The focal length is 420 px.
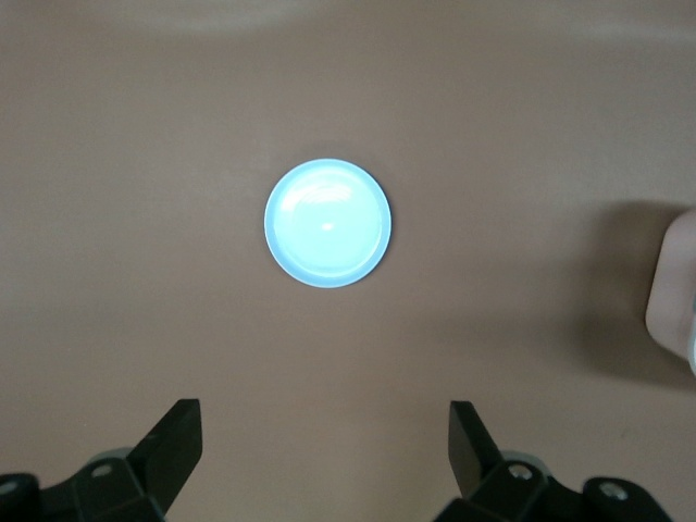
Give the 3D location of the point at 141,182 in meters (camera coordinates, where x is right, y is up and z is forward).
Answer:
(-0.325, 0.130, 0.650)

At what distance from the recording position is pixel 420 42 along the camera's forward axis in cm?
58.8

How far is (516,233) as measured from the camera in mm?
607

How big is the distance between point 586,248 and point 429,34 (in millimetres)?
377

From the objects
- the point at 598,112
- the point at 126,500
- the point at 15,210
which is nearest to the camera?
the point at 126,500

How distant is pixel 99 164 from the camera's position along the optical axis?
0.653 metres

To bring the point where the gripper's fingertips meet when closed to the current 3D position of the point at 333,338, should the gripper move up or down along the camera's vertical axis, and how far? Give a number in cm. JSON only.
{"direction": "down", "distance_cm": 5.0}

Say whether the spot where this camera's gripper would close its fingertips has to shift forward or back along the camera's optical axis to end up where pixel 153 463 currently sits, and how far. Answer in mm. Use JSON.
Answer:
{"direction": "back", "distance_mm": 48}

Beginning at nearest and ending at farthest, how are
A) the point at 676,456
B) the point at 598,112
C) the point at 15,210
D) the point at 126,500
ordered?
1. the point at 126,500
2. the point at 598,112
3. the point at 676,456
4. the point at 15,210

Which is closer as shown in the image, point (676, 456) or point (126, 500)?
point (126, 500)

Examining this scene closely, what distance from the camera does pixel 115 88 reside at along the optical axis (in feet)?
2.090

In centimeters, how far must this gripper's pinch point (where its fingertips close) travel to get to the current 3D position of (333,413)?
52.9

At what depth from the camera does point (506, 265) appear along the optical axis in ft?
2.012

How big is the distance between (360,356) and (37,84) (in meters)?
0.654

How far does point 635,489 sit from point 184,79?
0.698m

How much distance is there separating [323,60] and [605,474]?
0.747m

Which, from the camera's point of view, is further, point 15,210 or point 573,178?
point 15,210

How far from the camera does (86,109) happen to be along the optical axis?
0.645 metres

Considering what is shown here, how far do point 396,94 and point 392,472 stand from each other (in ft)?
1.894

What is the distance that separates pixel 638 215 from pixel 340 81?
0.463 m

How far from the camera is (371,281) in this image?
0.634 meters

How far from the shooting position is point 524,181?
0.597m

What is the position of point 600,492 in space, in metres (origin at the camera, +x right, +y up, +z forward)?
(0.058, -0.052, 0.097)

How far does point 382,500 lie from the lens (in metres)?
0.674

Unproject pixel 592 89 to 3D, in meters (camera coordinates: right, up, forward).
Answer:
(0.331, 0.242, 0.575)

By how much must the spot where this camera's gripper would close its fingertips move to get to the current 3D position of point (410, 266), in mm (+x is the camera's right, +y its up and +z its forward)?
(98, 60, 462)

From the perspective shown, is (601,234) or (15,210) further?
(15,210)
